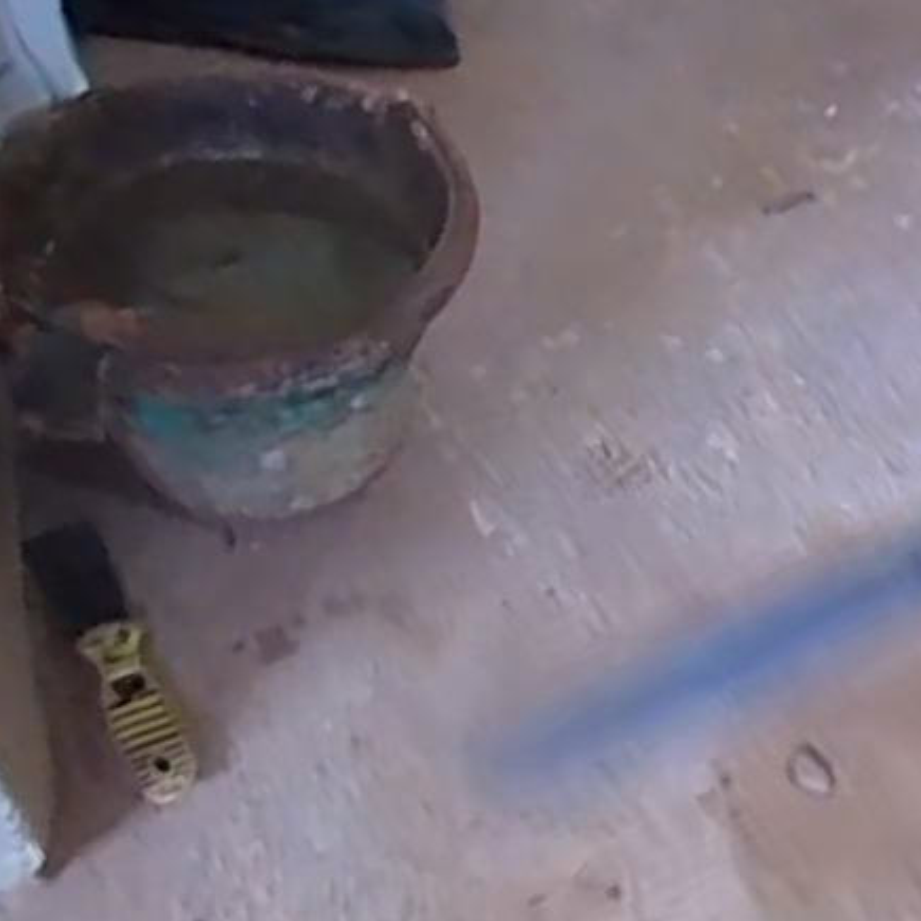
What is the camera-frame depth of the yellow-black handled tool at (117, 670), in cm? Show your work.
Opposite edges: (53, 530), (185, 793)
Real size parallel to the image plane ≈ 15.3 cm
Size in the image = √((185 − 53)² + (793 − 530)²) = 294 px
Focal length ≈ 1390 px
Distance from the camera = focal length × real size / size in the image = 1390 × 15.3 / 294 = 72.3 cm
